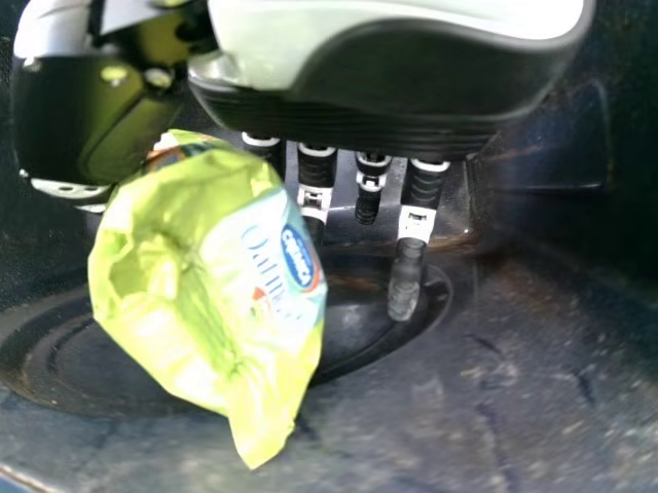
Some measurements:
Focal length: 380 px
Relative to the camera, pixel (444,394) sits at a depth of 8 cm.
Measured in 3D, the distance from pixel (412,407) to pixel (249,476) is 4 cm.
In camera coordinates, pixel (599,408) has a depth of 6 cm.
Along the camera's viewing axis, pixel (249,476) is 6 cm out.
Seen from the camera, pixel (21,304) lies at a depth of 17 cm.
